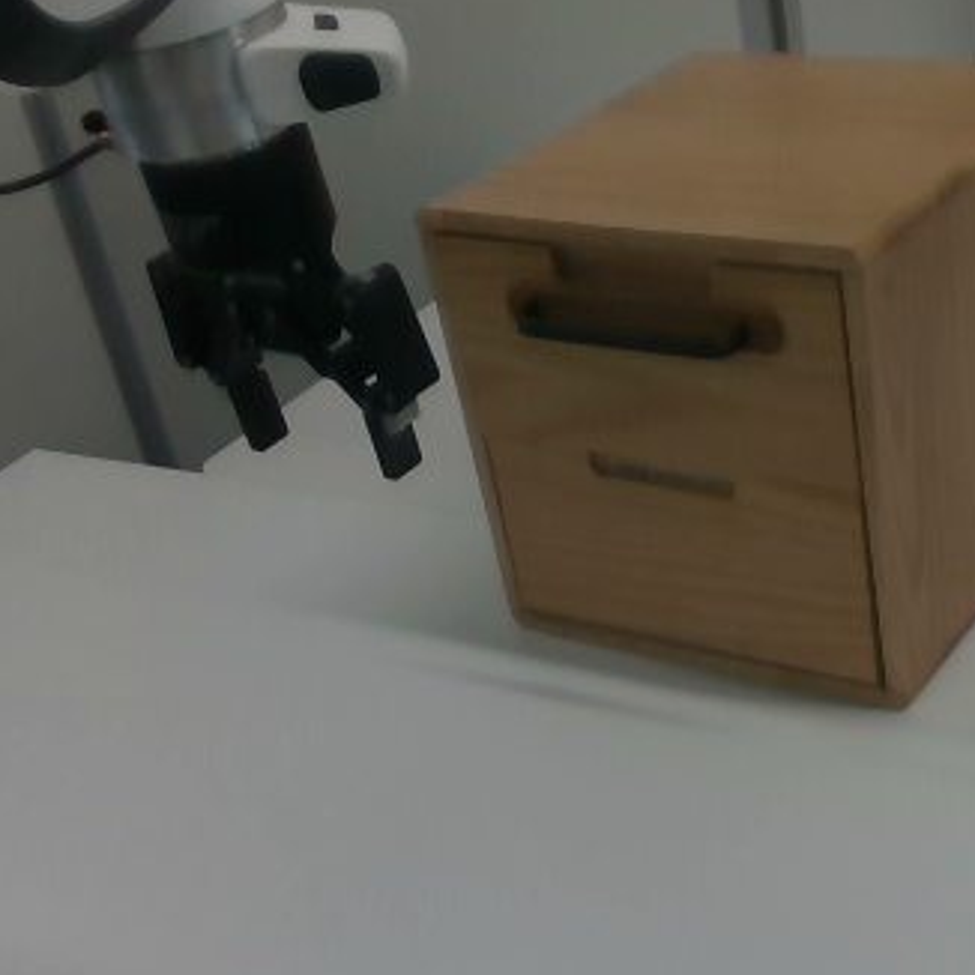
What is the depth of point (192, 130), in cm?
75.0
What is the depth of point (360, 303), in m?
0.793
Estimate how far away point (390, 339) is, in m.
0.809
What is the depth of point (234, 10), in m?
0.738
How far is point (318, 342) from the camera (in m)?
0.825
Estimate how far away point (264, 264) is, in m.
0.794
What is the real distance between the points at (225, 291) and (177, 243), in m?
0.047
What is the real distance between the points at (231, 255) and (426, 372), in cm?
9.8
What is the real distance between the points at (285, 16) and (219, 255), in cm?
10.5
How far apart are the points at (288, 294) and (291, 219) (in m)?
0.039
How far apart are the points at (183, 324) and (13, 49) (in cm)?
23.2
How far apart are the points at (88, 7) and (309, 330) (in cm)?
19.2
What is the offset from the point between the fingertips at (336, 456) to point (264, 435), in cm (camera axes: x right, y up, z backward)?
-4.0, 1.2, -1.6
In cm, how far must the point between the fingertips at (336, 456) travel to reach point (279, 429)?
4.5
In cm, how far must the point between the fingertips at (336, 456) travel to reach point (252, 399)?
5.2
